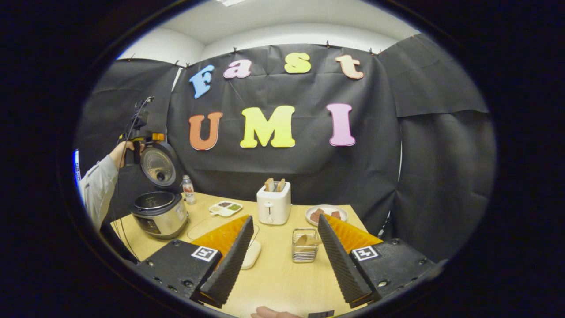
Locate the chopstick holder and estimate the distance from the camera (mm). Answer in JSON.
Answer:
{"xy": [303, 245], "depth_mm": 320}

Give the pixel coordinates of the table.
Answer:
[273, 282]

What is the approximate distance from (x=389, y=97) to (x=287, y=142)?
0.850m

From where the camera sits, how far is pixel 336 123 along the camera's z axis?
2.527 feet

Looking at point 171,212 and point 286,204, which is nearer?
point 171,212

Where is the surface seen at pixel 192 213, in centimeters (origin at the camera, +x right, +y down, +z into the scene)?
(-46.7, 29.9, 57.7)

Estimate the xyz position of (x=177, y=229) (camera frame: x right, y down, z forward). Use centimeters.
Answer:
(-38.0, 27.5, 34.5)

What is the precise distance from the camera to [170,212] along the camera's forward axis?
33.3 cm

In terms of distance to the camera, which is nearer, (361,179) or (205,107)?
(361,179)

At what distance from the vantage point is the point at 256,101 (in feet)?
2.796

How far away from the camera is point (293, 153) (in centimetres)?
84.3

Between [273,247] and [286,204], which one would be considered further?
[286,204]

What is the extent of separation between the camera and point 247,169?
87.6 cm

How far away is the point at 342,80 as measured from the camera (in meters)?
0.743

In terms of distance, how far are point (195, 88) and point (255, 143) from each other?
800 mm

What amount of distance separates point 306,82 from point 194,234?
1123mm

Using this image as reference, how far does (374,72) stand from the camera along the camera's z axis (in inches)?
26.66

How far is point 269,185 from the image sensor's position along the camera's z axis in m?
0.615

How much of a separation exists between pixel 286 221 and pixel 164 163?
23.45 inches
